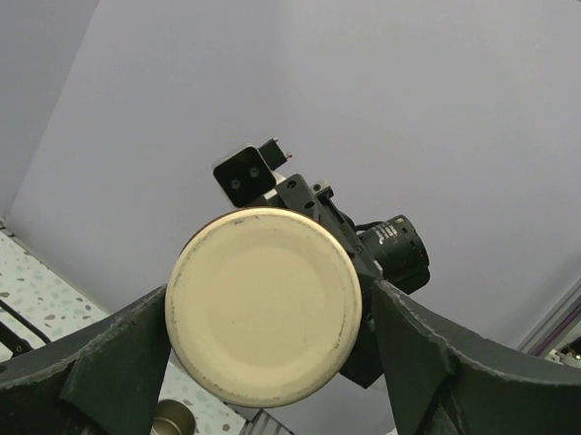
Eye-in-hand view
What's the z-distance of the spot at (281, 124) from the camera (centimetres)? 71.1 centimetres
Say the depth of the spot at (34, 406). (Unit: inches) 2.5 inches
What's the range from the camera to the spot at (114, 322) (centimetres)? 10.3 centimetres
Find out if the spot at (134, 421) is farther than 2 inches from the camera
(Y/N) Y
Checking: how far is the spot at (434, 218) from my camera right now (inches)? 26.0 inches
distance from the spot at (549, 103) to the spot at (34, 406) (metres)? 0.718 metres
